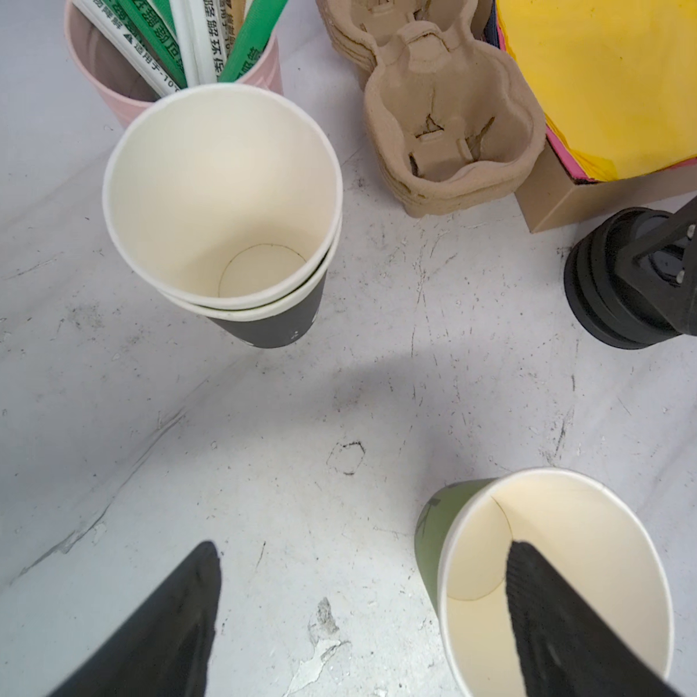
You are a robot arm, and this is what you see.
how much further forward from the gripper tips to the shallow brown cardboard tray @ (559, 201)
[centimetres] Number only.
21.4
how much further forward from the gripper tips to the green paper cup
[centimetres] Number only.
5.9
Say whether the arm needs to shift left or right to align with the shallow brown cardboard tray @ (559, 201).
right
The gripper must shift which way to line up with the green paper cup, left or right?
right
